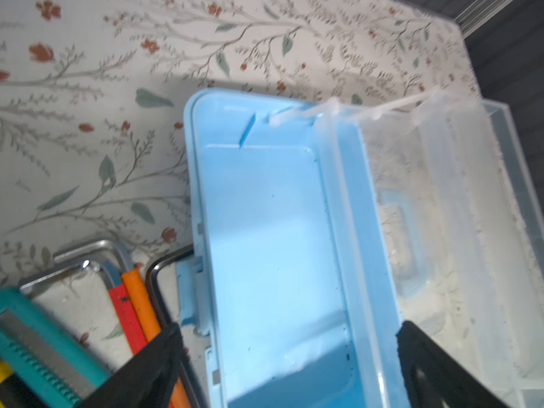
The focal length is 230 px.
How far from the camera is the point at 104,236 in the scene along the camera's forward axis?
0.619 ft

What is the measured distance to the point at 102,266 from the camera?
18.6cm

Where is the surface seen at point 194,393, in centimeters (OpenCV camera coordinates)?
(-6.1, 14.1, 18.7)

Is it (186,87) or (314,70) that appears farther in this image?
(314,70)

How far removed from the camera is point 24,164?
18.4 cm

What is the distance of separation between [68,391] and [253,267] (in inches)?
5.67

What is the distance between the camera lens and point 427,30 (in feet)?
1.451

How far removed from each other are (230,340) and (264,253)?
0.076 meters

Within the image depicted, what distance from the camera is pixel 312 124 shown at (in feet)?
0.763

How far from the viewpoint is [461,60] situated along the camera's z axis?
0.473 meters

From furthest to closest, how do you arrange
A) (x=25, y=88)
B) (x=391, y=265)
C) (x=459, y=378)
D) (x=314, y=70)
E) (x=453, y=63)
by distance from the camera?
(x=453, y=63) → (x=314, y=70) → (x=391, y=265) → (x=25, y=88) → (x=459, y=378)

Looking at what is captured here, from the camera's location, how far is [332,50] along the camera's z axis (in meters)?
0.328

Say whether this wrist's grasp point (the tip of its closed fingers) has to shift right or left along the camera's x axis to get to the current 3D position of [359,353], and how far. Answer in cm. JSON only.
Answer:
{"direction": "right", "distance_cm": 8.0}

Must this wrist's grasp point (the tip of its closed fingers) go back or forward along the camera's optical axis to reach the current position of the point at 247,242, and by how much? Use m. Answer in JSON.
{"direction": "forward", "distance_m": 0.131}

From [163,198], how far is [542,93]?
73.3 centimetres

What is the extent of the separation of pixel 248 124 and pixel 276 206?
0.268 ft

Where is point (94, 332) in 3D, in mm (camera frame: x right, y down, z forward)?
(-129, 88, 179)

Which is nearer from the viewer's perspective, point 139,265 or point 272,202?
point 139,265

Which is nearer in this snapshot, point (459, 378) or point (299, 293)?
point (459, 378)

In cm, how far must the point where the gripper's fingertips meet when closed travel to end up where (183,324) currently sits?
13.7

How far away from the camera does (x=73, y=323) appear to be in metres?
0.176

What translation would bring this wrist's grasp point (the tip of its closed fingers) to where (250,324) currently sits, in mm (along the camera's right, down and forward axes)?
(-26, 53, 118)

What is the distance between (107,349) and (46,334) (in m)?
0.038

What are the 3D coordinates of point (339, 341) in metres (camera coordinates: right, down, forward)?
(0.072, 0.137, 0.239)

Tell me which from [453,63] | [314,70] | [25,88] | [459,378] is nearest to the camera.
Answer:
[459,378]

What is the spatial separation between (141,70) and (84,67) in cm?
4.2

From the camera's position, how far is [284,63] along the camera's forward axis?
0.291m
